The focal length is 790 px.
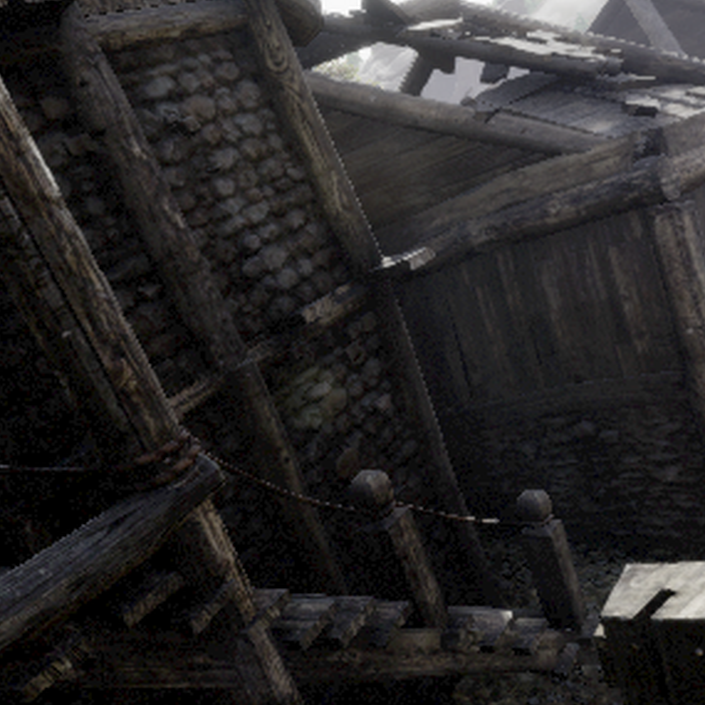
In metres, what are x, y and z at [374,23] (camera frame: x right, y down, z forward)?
(0.23, -4.28, 11.84)

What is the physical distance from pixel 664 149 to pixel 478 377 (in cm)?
366

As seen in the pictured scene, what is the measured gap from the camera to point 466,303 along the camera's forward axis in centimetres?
1188

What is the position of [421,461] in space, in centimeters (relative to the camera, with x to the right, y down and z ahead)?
(79, 131, 932)

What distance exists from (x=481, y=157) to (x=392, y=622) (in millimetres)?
7965

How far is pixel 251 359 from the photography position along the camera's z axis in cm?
716

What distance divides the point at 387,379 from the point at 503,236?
3.32 m

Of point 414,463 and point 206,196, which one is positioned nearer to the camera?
point 206,196

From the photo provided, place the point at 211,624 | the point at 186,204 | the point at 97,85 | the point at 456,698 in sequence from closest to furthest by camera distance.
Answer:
1. the point at 211,624
2. the point at 97,85
3. the point at 186,204
4. the point at 456,698

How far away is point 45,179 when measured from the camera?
11.7ft

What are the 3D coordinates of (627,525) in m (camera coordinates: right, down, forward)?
(3.85, 2.49, 11.26)

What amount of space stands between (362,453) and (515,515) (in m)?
4.85

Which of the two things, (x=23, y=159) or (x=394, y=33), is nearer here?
(x=23, y=159)

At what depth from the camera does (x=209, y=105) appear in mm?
7710

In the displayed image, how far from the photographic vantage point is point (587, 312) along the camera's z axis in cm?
1089

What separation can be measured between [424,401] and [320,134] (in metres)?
3.03

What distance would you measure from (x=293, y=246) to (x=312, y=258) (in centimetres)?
29

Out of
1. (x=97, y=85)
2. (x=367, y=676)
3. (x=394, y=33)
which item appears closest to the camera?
(x=367, y=676)

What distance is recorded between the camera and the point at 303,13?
8.89 metres

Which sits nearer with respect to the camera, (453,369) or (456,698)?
(456,698)

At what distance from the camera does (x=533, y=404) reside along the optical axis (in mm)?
11660

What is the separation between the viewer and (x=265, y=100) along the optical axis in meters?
8.38

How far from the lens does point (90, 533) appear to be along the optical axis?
11.0 feet
